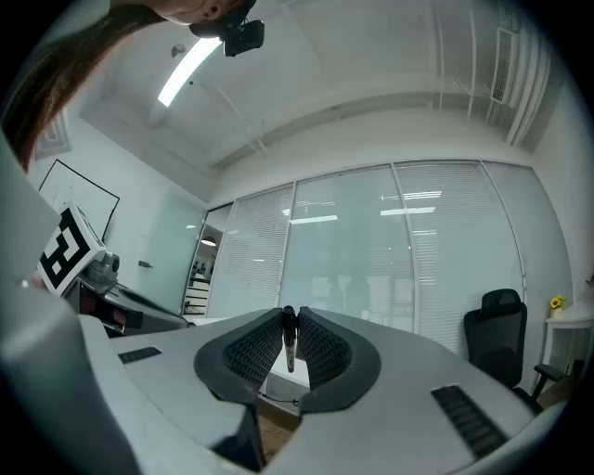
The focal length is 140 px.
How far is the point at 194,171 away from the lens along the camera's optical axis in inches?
90.73

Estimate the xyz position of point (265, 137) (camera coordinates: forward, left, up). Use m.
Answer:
(2.128, 0.557, 1.732)

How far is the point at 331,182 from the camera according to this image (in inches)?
54.34

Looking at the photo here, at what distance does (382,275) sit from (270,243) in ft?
3.491

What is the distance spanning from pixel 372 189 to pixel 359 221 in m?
0.342

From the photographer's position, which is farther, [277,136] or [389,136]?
[277,136]

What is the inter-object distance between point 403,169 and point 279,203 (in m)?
1.344

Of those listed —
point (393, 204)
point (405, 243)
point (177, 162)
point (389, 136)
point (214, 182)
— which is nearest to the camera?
point (405, 243)

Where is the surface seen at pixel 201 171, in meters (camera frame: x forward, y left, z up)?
(2.423, 1.988, 1.359)

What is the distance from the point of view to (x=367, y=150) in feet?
4.332

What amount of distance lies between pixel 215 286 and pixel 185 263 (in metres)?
1.027

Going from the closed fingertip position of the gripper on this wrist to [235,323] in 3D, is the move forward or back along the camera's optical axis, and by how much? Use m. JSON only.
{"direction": "back", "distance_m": 0.032}

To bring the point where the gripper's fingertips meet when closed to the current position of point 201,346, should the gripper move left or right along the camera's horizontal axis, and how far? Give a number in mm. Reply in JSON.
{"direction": "left", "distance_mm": 36}

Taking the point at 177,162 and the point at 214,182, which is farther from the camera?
the point at 214,182

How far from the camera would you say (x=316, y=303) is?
102.1 centimetres

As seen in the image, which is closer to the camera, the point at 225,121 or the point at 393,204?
the point at 393,204

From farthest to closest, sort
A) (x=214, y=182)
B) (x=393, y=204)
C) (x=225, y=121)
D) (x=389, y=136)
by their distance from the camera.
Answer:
(x=214, y=182)
(x=225, y=121)
(x=389, y=136)
(x=393, y=204)

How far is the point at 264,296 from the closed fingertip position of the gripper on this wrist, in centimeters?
127.4

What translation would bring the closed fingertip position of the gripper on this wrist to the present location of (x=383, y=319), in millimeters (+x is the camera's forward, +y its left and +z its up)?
(667, -584, -505)

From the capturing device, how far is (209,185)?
8.458ft

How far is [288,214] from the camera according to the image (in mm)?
1478

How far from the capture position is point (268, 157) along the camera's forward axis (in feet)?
6.904

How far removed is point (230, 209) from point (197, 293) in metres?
1.627

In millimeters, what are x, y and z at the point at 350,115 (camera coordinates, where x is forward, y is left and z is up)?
(1647, -791, 1823)

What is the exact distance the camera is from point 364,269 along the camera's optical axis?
37.73 inches

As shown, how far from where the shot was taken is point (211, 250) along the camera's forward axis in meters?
2.367

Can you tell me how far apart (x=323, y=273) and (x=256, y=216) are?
1088mm
